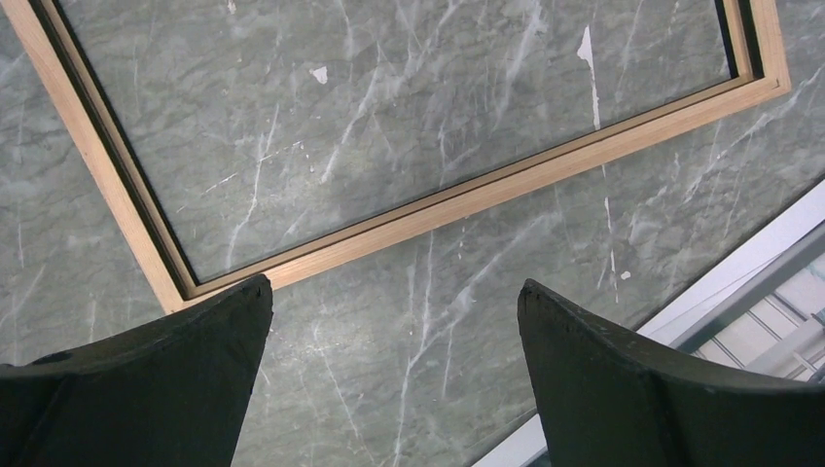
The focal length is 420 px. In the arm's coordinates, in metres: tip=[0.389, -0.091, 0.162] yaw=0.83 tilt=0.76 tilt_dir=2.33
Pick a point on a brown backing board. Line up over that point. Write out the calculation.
Brown backing board: at (38, 19)
Where the gripper would land: (390, 238)
Offset right in the image ~ -0.207 m
Offset up in the image ~ 0.130 m
Image right, in the arm's axes = (cos(yaw), sin(yaw)) = (cos(0.83), sin(0.83)) = (0.675, 0.738)
Image up, in the arm's axes = (-sin(yaw), cos(yaw)) = (-0.738, 0.675)
Move = offset right * image right + offset up * image up = -0.207 * (0.675, 0.738) + 0.130 * (-0.738, 0.675) = (-0.236, -0.065) m
New position = tip + move = (0.389, -0.091) + (-0.236, -0.065) = (0.153, -0.156) m
Distance to move = sqrt((-0.236)**2 + (-0.065)**2) = 0.245 m
Lined up before the move (within 0.02 m)? 0.245 >= 0.02, so no
